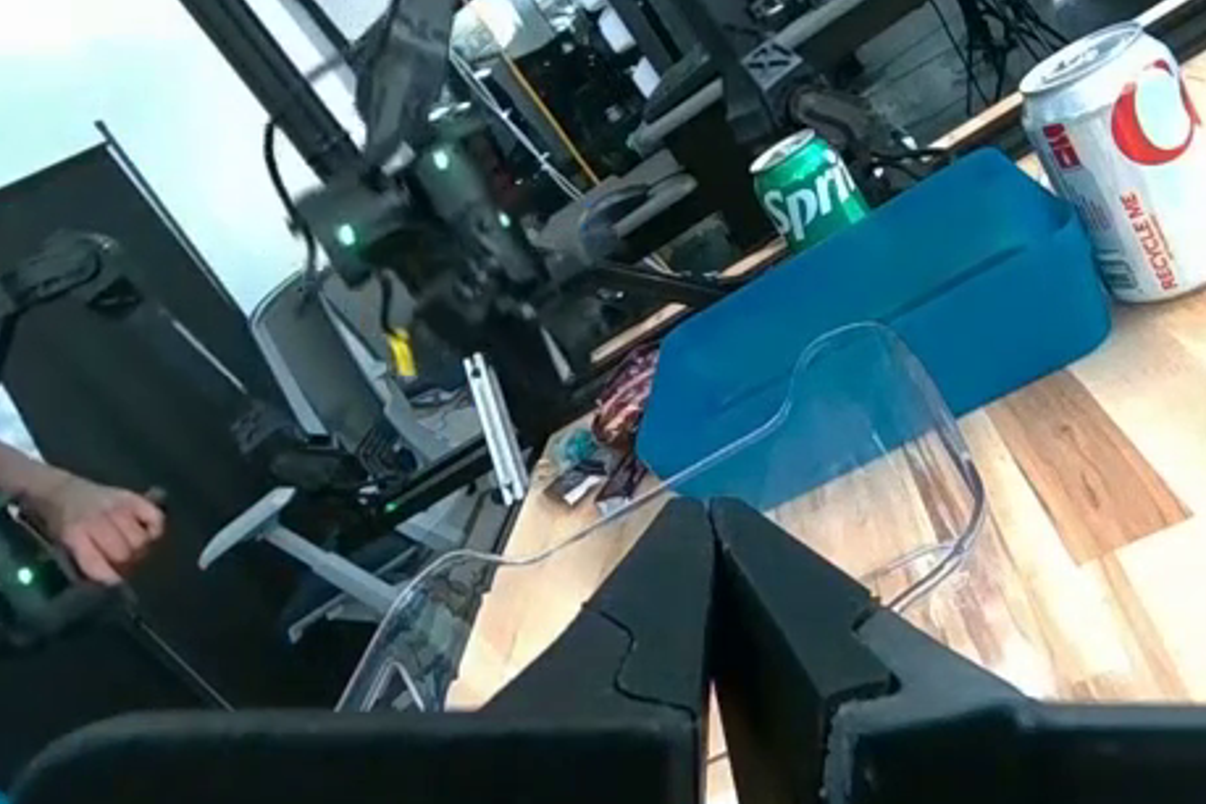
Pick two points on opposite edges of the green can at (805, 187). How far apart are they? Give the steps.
True size ≈ 6.5 cm
Opposite edges: (764, 210), (845, 166)
Size in the image = √((845 - 764)² + (210 - 166)²) = 92 px
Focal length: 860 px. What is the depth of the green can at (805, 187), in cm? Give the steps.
Distance = focal length · true size / size in the image = 860 · 6.5 / 92 = 60.8 cm
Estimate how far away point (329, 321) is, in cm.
217.4
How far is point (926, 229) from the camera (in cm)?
56.3
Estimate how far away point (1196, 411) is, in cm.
34.3
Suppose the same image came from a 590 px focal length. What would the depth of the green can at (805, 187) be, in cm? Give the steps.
Distance = focal length · true size / size in the image = 590 · 6.5 / 92 = 41.7 cm
